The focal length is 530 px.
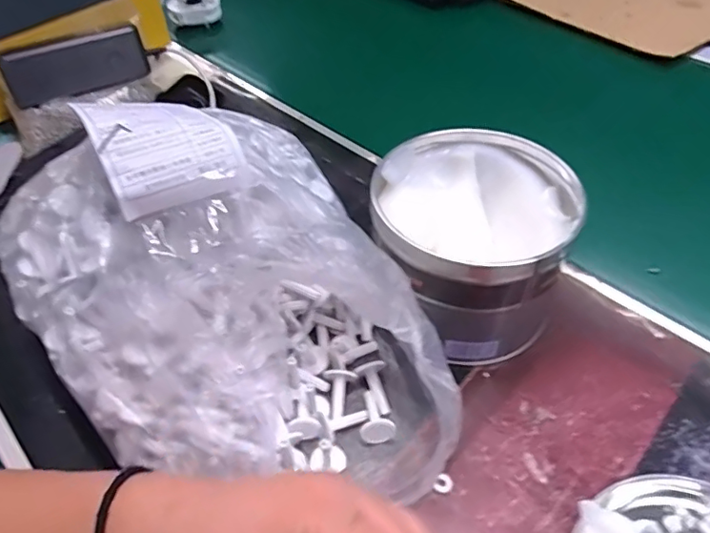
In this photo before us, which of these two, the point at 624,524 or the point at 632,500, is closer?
the point at 624,524

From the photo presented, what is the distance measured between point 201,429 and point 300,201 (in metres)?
0.14

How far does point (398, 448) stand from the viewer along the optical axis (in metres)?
0.33

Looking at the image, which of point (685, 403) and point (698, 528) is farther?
point (685, 403)

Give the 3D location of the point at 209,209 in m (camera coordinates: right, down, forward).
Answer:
(-0.083, -0.033, 0.299)

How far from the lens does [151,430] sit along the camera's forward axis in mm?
304

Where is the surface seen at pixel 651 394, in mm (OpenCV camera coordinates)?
(186, 80, 350)

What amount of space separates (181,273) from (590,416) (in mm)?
261

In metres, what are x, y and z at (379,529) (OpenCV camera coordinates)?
(0.008, 0.092, 0.193)

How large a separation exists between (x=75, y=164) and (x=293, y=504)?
10.12 inches

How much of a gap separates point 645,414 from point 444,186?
0.19 m

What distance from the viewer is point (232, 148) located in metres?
0.30

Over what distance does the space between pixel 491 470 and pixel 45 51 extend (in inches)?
20.26

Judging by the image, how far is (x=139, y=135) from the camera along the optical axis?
286mm

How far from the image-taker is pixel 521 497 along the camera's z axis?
1.021 feet

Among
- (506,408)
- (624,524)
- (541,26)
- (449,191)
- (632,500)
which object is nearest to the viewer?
(624,524)

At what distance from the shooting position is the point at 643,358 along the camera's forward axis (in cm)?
36.5

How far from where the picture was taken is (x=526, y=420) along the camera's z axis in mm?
339

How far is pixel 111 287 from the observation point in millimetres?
308

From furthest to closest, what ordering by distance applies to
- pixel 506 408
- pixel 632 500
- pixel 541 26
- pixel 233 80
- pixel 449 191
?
pixel 541 26
pixel 233 80
pixel 449 191
pixel 506 408
pixel 632 500

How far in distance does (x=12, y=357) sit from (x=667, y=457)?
43.3cm

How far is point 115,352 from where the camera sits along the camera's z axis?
0.31 meters

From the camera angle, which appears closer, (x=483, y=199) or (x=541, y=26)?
(x=483, y=199)
